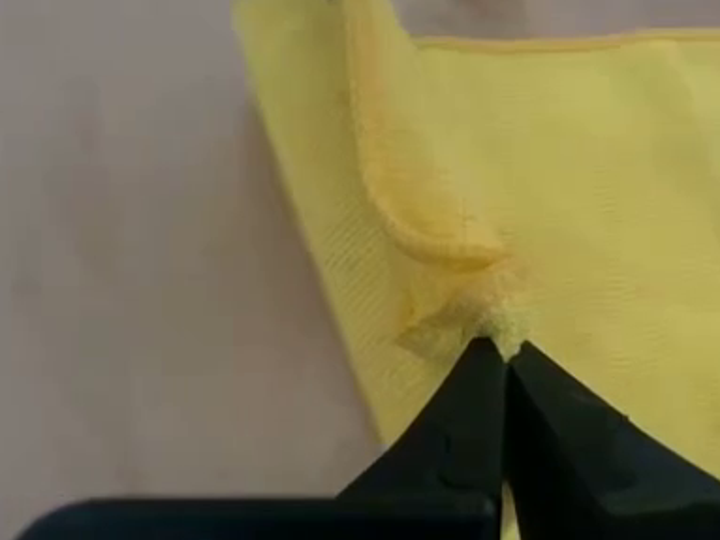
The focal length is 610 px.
The z-distance from the camera to the spot at (459, 93) is 0.19 meters.
In camera coordinates, the spot at (262, 388) has a depth of 0.15 meters.
Comparing the spot at (219, 115) with the spot at (594, 414), the object at greater depth is the spot at (219, 115).
The spot at (658, 307) is at a depth of 0.16 meters.
Measured point to point, the spot at (262, 388) and the spot at (459, 93) are 0.11 meters apart.
